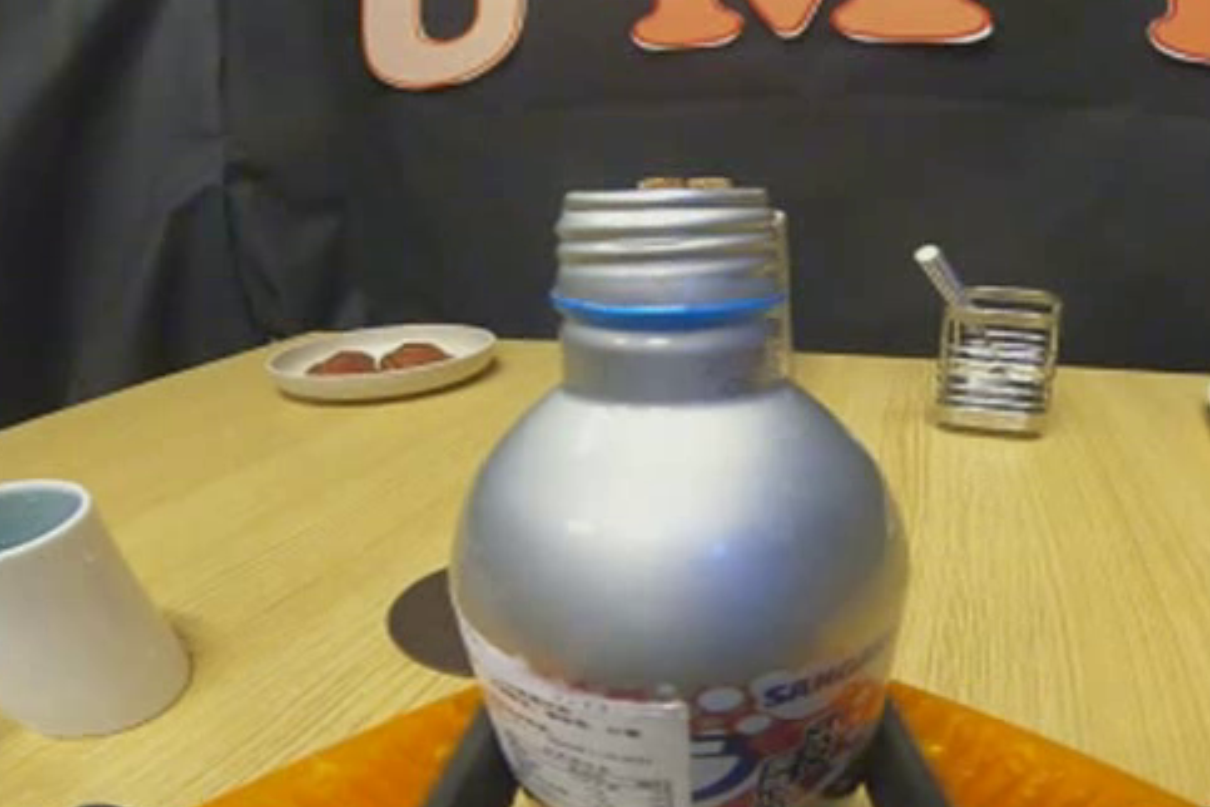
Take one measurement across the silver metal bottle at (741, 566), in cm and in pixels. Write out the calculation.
Real size ≈ 6.1 cm
Endpoints: (464, 510), (903, 600)
Size in the image = sqrt((903 - 464)^2 + (600 - 510)^2) = 448 px
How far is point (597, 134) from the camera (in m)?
0.865
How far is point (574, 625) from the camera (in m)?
0.095
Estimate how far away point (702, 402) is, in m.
0.100
